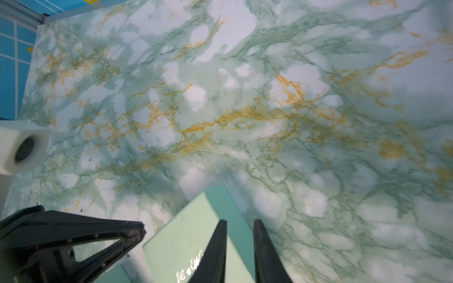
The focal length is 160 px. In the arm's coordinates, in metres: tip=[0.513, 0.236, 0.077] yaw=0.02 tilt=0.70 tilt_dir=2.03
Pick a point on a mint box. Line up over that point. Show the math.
Mint box: pixel (173, 250)
Where the gripper would land: (257, 206)
Error right in the image ≈ -0.069 m
Error up in the image ≈ -0.034 m
Image right, in the arm's axes = (cos(yaw), sin(yaw)) = (cos(0.02), sin(0.02)) = (1.000, 0.020)
Image up, in the arm's axes = (-sin(yaw), cos(yaw)) = (-0.020, 1.000)
Move = error right × image right + error up × image up = -0.069 × (1.000, 0.020) + (-0.034) × (-0.020, 1.000) = (-0.068, -0.035) m
New position = tip + move = (0.513, 0.236) + (-0.068, -0.035) = (0.445, 0.201) m
Distance to move = √((-0.068)² + (-0.035)²) = 0.076 m
Already lined up (within 0.02 m)? 0.076 ≥ 0.02, so no
